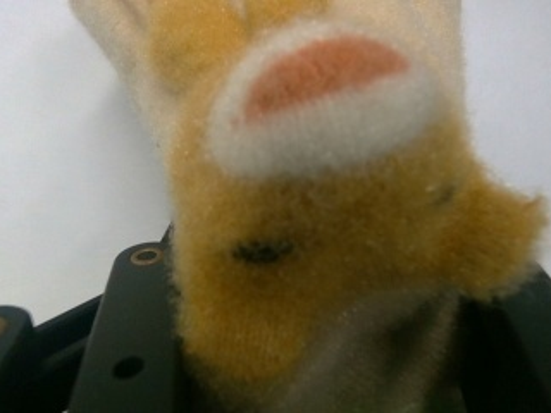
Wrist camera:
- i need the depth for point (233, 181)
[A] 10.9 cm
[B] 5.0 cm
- [B]
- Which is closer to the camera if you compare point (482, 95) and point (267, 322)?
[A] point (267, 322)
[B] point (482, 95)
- [A]
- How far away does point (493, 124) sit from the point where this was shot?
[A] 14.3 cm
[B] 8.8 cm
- [A]
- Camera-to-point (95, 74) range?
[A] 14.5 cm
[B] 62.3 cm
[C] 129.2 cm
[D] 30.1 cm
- [A]
